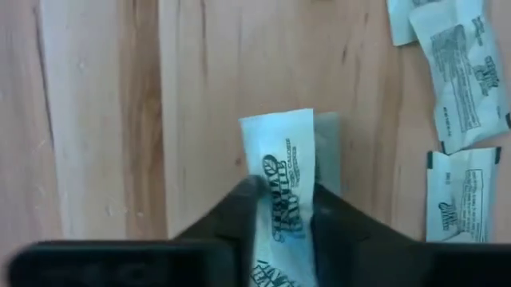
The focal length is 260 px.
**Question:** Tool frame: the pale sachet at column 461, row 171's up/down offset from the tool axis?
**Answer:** Up: 1 cm

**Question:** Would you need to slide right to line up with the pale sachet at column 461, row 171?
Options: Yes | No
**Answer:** Yes

